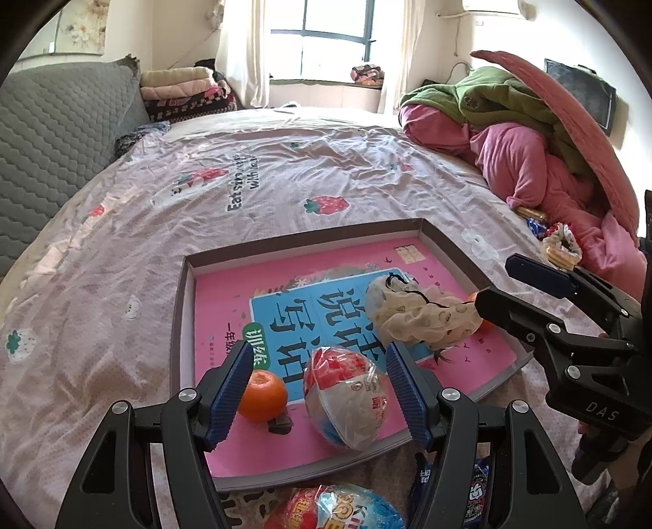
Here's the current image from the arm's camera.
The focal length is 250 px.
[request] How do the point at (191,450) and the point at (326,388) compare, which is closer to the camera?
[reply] The point at (191,450)
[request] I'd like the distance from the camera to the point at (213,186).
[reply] 40.9 centimetres
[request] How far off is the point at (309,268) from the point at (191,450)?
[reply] 23.7 centimetres
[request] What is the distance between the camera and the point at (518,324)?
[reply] 10.0 centimetres
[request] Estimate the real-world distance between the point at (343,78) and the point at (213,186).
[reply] 272.5 centimetres
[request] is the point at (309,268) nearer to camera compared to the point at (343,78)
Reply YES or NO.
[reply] YES
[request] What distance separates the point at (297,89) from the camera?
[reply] 211.9 centimetres
